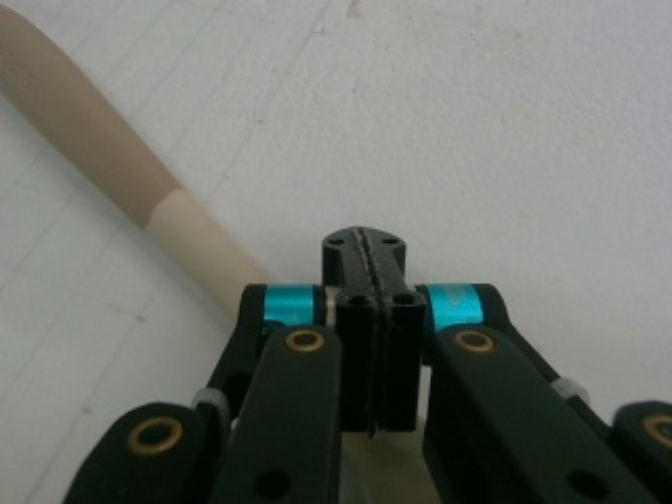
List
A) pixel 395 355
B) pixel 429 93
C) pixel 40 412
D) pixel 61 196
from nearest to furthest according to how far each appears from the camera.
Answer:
pixel 395 355
pixel 40 412
pixel 61 196
pixel 429 93

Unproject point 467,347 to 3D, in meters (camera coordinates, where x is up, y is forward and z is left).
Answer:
(-0.014, 0.066, -0.019)

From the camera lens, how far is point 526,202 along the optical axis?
0.434 ft

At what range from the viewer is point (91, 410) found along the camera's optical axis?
0.103m

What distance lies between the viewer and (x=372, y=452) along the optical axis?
92mm

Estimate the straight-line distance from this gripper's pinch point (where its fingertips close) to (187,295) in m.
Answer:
0.042

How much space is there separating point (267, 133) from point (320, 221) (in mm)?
37

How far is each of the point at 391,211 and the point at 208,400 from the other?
82mm

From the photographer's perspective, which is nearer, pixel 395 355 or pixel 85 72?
pixel 395 355

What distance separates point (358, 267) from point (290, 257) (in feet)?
0.144

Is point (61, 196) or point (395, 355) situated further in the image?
point (61, 196)

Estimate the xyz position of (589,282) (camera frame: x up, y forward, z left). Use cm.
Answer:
(-0.8, 12.1, -6.5)

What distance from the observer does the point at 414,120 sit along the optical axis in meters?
0.146

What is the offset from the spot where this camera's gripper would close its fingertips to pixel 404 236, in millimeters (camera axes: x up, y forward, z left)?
(11, 14, -16)

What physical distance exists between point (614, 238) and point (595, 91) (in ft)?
0.185

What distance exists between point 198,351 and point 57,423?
3.5 centimetres

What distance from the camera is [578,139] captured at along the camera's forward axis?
0.144 metres

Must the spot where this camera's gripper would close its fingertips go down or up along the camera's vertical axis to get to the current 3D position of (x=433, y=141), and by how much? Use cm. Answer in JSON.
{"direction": "up", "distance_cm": 4.0}

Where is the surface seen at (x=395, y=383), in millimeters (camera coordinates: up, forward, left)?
(-22, 76, -10)

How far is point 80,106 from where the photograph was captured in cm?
13.4

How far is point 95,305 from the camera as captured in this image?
0.116m

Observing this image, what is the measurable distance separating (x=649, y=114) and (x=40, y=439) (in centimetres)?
19.4

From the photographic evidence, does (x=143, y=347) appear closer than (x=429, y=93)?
Yes

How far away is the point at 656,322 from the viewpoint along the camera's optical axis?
0.381 ft

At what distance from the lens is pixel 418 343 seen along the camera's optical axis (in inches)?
2.90

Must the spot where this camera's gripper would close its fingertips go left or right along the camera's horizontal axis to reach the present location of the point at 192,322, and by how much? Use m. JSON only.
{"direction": "left", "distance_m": 0.039}

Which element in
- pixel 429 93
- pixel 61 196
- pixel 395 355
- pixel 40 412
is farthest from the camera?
pixel 429 93
